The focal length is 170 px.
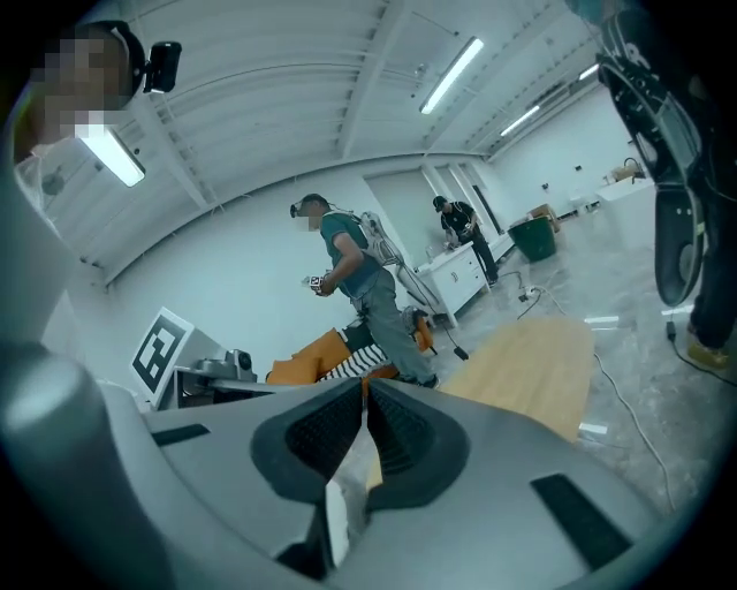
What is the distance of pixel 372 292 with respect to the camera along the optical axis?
1.070m

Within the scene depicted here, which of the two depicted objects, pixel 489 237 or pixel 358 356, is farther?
pixel 489 237

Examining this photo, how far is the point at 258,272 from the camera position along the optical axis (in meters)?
1.824

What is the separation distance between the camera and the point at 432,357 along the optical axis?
66.16 inches

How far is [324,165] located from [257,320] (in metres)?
2.213

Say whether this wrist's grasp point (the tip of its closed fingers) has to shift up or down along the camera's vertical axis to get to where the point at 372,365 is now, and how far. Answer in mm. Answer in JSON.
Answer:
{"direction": "down", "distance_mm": 575}

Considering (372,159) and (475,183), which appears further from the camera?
(475,183)

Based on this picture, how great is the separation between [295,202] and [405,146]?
2293 millimetres

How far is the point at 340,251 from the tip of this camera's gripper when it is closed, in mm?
936

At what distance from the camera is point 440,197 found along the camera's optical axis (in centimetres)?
230.6

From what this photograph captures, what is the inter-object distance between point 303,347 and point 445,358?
5.003 feet

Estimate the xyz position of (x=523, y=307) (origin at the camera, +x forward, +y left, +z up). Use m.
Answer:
(1.467, -1.677, -0.174)

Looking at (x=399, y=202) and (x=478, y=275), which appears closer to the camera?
(x=478, y=275)

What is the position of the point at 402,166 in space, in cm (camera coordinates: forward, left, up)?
(279.4, -68.1, 232.2)

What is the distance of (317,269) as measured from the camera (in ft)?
6.677

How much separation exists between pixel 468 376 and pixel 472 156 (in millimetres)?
5597

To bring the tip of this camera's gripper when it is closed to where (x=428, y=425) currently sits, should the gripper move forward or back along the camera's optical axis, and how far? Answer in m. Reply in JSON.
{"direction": "back", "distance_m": 0.040}

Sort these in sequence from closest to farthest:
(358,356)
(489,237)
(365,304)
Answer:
(365,304), (358,356), (489,237)

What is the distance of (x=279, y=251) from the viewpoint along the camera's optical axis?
1928 mm

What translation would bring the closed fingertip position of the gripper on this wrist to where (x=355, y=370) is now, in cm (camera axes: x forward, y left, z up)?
(130.0, 8.5, -63.2)

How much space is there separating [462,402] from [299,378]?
164.8 centimetres

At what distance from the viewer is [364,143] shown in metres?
2.222

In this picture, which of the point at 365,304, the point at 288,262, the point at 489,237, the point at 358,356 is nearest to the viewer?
the point at 365,304

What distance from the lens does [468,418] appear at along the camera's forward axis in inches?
2.64

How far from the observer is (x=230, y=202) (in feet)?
5.847

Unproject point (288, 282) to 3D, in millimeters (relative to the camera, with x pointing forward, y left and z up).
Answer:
(1914, 902, 92)

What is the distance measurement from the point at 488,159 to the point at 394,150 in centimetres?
338.4
